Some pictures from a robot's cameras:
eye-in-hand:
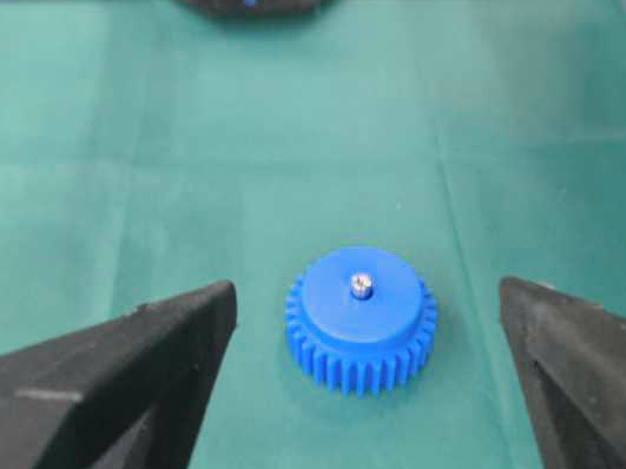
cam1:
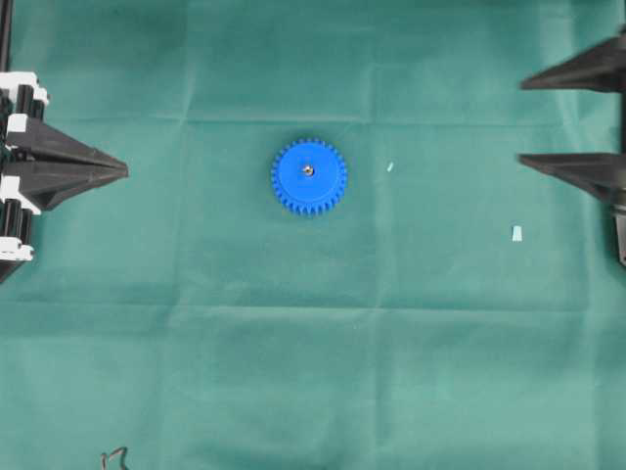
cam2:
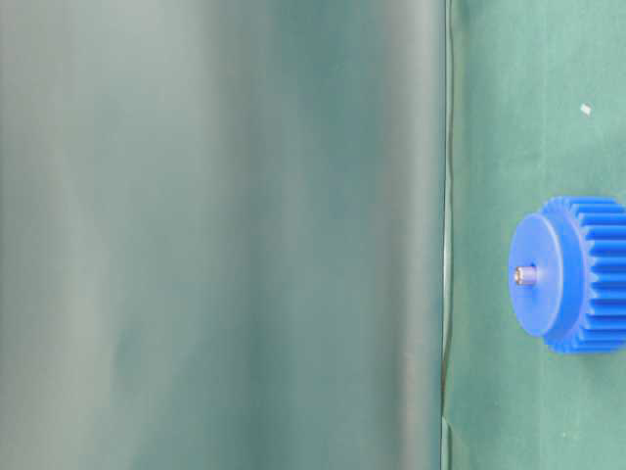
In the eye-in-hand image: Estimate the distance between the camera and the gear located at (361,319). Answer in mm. 433
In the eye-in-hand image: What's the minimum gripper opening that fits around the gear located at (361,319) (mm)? 88
